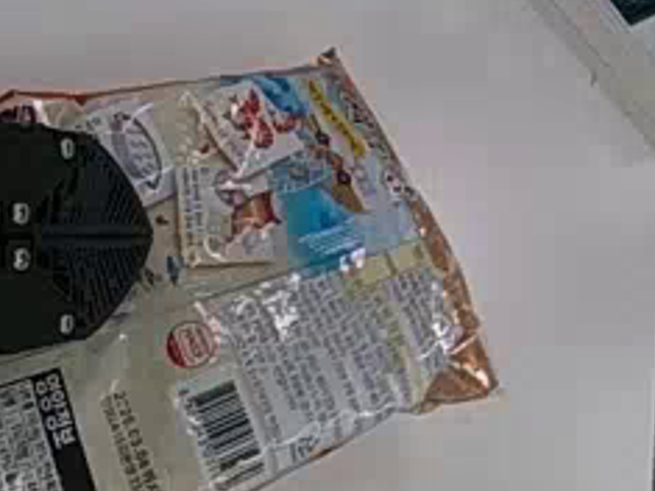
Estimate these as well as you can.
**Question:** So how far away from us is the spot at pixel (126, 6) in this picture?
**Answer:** It's roughly 0.262 metres from the lens.

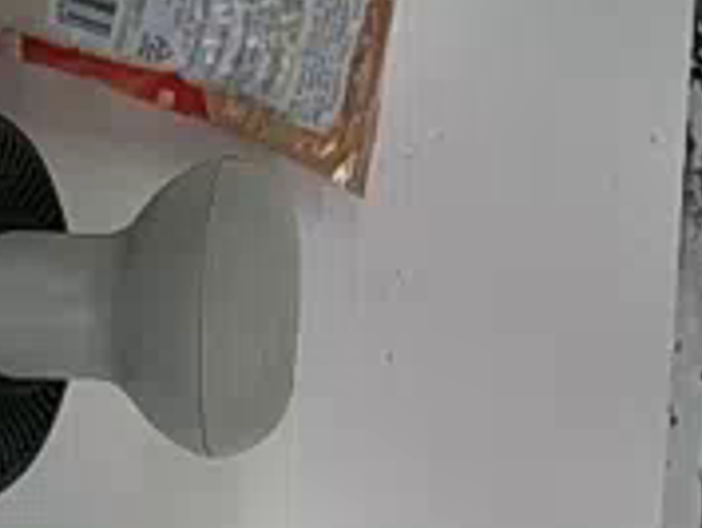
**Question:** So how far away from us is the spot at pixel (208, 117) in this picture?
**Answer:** It's roughly 0.299 metres from the lens.

